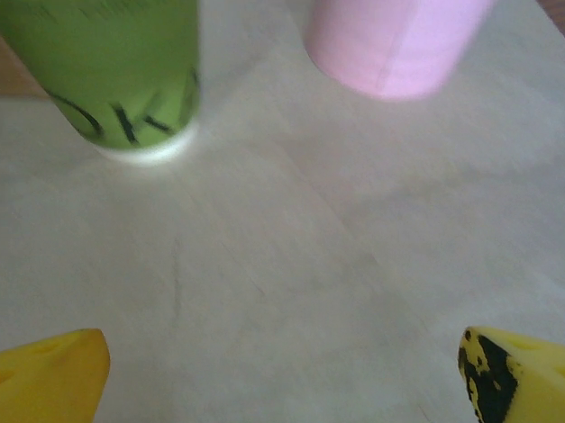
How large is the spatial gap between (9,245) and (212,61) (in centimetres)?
15.3

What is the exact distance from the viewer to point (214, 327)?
0.486 ft

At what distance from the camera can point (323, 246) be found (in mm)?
172

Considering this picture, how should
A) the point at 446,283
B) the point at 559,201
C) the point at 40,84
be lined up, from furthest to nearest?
the point at 559,201 > the point at 446,283 > the point at 40,84

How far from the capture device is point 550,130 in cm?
22.7

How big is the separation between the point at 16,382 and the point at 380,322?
13.2 cm

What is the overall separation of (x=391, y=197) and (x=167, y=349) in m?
0.131

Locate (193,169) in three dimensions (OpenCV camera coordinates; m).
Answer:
(-0.047, -0.022, 0.185)

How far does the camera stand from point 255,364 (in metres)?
0.143

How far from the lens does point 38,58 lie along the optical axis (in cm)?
12.1

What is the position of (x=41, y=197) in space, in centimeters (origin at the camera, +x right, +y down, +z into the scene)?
(-11.7, -0.7, 16.9)

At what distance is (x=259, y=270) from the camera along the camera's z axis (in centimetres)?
16.2

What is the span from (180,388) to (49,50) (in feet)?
0.425

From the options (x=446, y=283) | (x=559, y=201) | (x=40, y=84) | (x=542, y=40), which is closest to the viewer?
(x=40, y=84)

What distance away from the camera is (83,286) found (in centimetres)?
15.1

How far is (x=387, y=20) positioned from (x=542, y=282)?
0.153 m

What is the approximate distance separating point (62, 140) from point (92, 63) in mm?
85

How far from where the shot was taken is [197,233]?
0.168 meters

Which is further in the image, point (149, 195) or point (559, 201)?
point (559, 201)

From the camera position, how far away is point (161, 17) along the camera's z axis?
4.65 inches

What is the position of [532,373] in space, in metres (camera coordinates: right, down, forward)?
(0.048, 0.031, 0.068)

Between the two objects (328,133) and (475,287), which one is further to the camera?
(328,133)

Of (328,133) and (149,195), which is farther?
(328,133)
